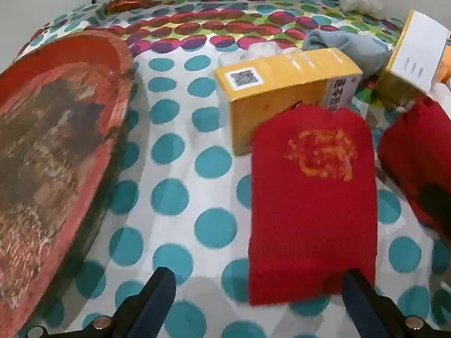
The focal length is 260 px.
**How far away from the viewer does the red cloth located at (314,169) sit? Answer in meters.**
0.117 m or so.

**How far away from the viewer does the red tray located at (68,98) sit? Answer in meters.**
0.186 m or so.

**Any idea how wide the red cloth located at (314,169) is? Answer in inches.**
Best guess: 2.4 in.

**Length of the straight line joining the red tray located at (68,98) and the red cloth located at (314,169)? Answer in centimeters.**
Best guess: 23.8 cm.

